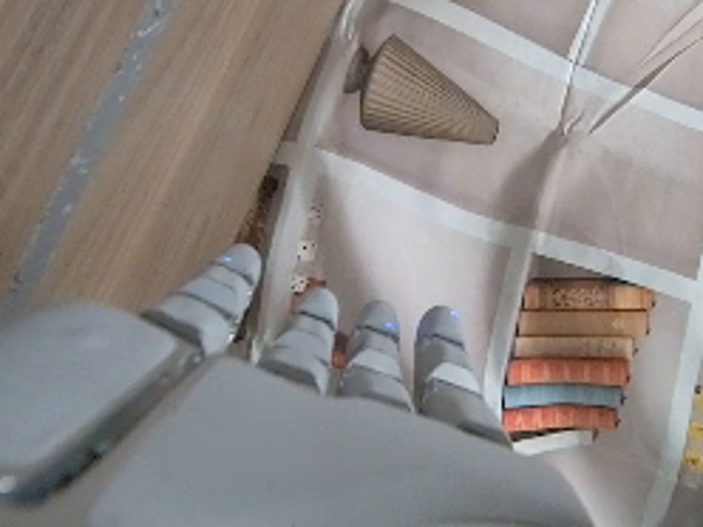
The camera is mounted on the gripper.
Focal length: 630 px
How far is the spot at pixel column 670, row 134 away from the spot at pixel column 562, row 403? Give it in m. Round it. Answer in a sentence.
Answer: The spot at pixel column 670, row 134 and the spot at pixel column 562, row 403 sit about 0.24 meters from each other.
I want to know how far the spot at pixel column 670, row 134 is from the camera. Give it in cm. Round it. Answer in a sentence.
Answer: The range from the camera to the spot at pixel column 670, row 134 is 53 centimeters.
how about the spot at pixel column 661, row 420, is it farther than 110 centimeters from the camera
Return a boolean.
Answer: false
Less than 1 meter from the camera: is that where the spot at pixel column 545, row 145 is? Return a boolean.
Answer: true
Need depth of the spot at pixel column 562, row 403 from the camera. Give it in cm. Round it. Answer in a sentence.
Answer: From where the picture was taken, the spot at pixel column 562, row 403 is about 52 centimeters away.
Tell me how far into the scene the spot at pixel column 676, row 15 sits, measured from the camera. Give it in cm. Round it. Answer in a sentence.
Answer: In camera coordinates, the spot at pixel column 676, row 15 has a depth of 54 centimeters.
